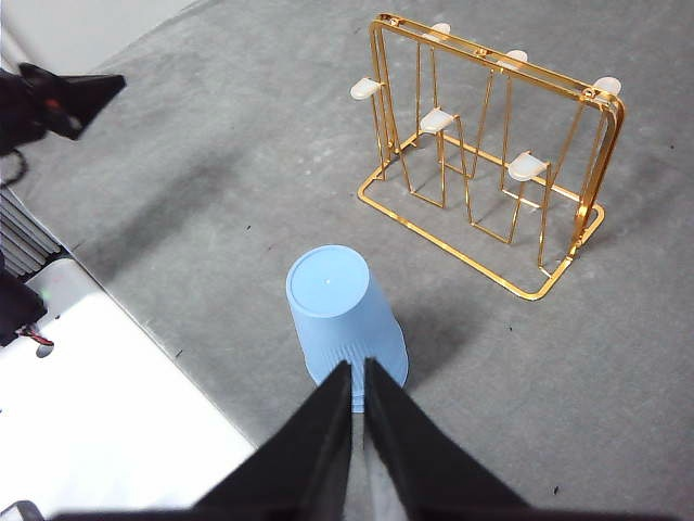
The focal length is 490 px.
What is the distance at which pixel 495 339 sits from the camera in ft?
1.400

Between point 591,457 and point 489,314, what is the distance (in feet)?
0.444

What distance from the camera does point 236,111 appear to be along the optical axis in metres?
0.675

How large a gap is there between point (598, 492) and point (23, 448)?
0.487 m

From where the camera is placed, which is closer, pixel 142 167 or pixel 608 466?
pixel 608 466

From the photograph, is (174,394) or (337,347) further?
(174,394)

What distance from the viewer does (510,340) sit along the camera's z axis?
0.424 metres

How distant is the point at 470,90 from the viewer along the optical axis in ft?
2.013

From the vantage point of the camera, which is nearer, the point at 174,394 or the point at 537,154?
the point at 174,394

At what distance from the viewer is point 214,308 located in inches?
19.61

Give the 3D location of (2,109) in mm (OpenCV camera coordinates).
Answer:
(-300, -127, 415)

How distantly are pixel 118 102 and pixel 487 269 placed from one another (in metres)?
0.602

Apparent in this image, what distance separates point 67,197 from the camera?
63.5 centimetres

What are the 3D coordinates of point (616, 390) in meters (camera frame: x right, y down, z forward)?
(0.204, 0.103, 0.385)

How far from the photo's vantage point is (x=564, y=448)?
36.9 centimetres

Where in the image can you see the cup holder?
[515, 56]

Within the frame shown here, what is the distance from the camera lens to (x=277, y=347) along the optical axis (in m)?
0.461

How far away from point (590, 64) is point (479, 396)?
0.443 metres
